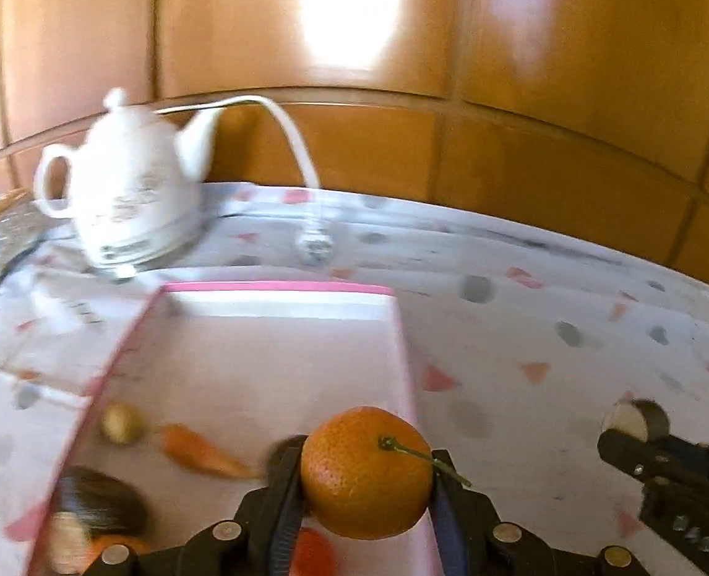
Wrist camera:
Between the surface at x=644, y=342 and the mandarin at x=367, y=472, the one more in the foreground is the mandarin at x=367, y=472.
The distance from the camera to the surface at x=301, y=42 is 38.1 centimetres.
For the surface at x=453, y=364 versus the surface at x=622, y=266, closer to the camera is the surface at x=453, y=364.
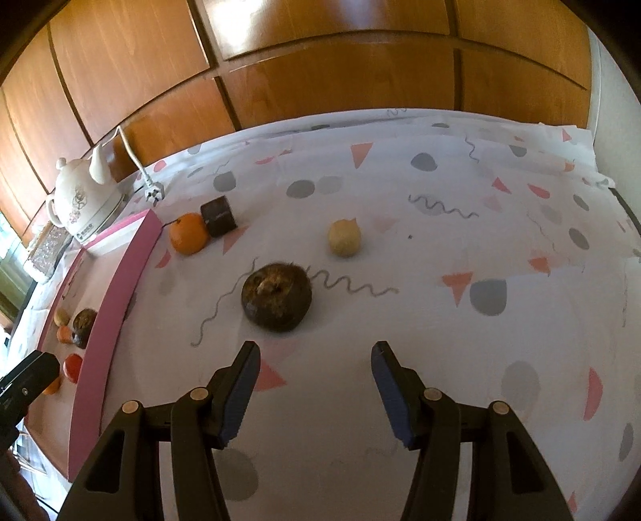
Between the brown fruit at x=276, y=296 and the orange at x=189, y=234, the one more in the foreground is the brown fruit.
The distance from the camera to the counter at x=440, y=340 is 12.7 centimetres.
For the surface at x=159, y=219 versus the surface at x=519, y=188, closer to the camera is the surface at x=519, y=188.
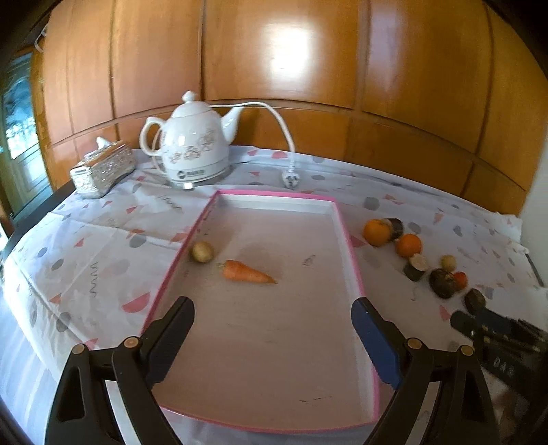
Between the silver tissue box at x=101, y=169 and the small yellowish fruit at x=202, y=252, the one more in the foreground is the small yellowish fruit.
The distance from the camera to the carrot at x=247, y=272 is 21.2 centimetres.
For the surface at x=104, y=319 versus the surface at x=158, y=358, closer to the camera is the surface at x=158, y=358.
